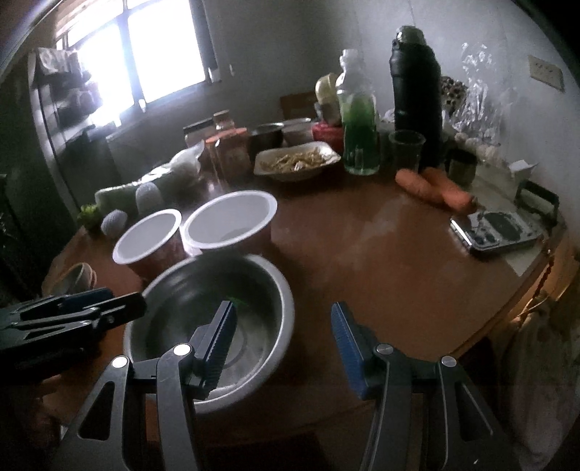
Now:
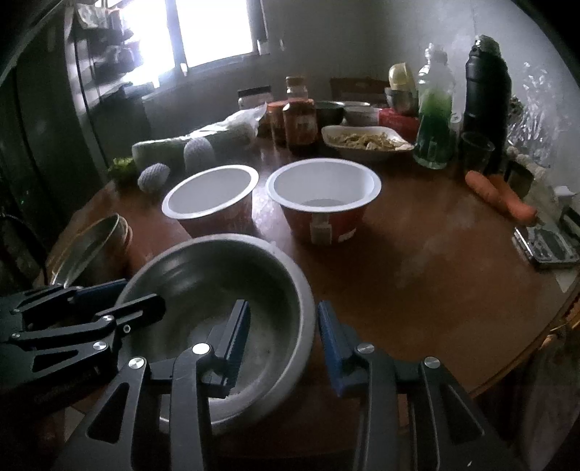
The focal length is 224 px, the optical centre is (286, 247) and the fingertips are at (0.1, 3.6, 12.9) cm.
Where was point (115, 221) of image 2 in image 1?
[80, 270]
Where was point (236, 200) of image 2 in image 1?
[162, 242]
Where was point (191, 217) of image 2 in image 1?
[130, 262]
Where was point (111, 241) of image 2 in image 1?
[79, 286]
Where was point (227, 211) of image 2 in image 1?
[156, 253]
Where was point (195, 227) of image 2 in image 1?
[139, 268]
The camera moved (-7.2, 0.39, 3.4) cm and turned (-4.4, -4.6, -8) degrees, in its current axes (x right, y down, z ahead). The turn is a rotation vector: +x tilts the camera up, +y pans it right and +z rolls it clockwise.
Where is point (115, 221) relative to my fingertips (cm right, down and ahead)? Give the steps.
In image 1: (80, 270)
Lens distortion: too large to triangulate
Depth: about 22.7 cm
Right of the camera: about -22.2 cm
Down from the camera: about -3.4 cm
From the fingertips = (right, down, depth) - fingertips = (-22.2, -3.4, 22.7) - (0.1, 3.6, 12.9) = (-22.3, -7.0, 9.8) cm
Between the fingers? no
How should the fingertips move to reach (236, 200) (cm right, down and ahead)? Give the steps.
In image 1: (162, 242)
Lens distortion: too large to triangulate
Depth: about 19.3 cm
Right of the camera: about -4.4 cm
Down from the camera: about -4.2 cm
From the fingertips = (right, down, depth) - fingertips = (-4.4, -4.2, 19.3) - (0.1, 3.6, 12.9) = (-4.5, -7.8, 6.4) cm
Between the fingers? no
